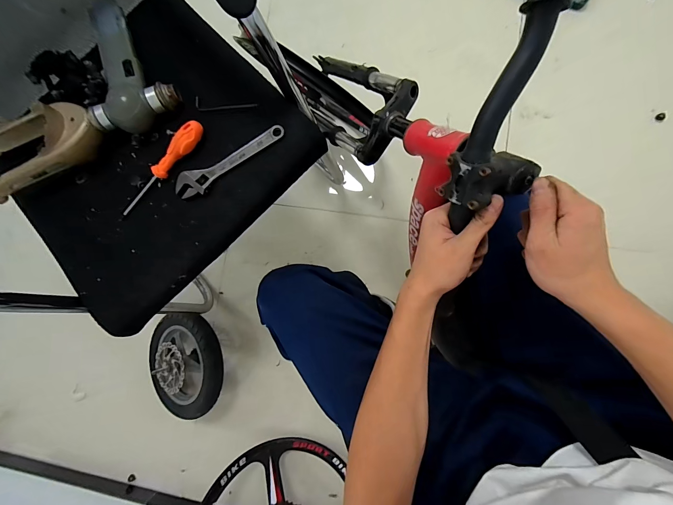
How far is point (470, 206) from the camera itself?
0.274 meters

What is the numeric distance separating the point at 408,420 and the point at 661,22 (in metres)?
1.303

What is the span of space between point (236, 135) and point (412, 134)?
290mm

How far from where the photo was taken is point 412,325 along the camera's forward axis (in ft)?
1.041

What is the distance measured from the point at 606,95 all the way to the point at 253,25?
1028 millimetres

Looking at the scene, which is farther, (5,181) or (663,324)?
(5,181)

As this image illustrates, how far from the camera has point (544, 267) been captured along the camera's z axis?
270 mm

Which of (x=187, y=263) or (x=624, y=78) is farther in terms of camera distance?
(x=624, y=78)

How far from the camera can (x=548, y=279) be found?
0.274 metres

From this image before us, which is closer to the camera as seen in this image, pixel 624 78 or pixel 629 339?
pixel 629 339

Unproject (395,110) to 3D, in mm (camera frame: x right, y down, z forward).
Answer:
(91, -220, 465)

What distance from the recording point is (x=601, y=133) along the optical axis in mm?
887

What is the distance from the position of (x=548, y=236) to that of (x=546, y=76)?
0.905 meters

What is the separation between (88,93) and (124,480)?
1.051m

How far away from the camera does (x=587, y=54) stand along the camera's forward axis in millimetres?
877

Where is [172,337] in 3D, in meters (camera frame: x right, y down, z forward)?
(-0.475, 0.247, 0.869)

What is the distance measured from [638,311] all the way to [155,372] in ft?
3.246

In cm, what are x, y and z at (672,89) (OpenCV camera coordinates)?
(94.6, -45.9, 84.3)

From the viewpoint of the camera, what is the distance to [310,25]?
0.965 m

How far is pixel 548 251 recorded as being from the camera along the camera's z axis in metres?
0.261

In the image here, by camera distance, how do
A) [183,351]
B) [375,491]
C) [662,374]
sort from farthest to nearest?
[183,351] → [375,491] → [662,374]

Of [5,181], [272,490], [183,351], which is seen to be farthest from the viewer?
[183,351]

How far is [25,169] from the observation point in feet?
1.530
